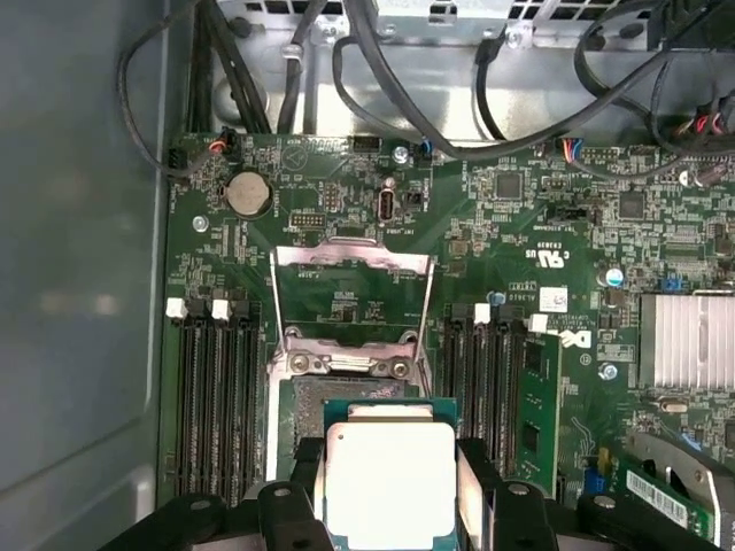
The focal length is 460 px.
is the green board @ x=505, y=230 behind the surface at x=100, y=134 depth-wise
yes
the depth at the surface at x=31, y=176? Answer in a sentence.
Looking through the camera, the surface at x=31, y=176 is about 13.4 cm away.
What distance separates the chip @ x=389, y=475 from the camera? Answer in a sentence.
From where the picture was taken, the chip @ x=389, y=475 is about 15.0 cm away.
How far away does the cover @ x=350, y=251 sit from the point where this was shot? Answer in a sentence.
In camera coordinates, the cover @ x=350, y=251 has a depth of 21.4 cm.
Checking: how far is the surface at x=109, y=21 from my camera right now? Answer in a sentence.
The estimated depth of the surface at x=109, y=21 from the camera is 17.1 cm.
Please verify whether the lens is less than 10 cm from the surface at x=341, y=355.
no
